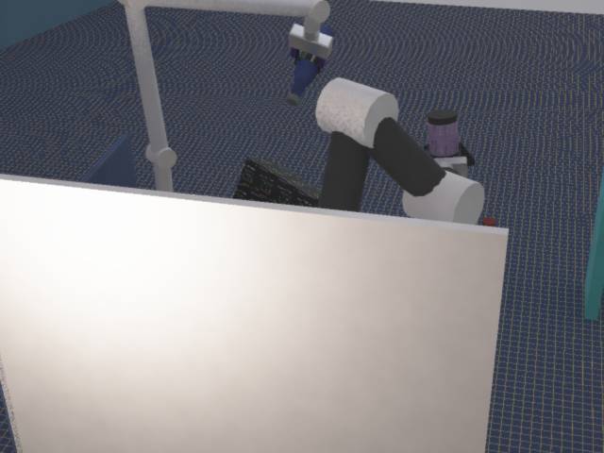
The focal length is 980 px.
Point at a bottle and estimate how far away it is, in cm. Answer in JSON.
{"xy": [443, 133], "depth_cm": 212.9}
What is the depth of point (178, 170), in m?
4.60
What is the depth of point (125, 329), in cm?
183.1
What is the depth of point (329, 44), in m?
2.42
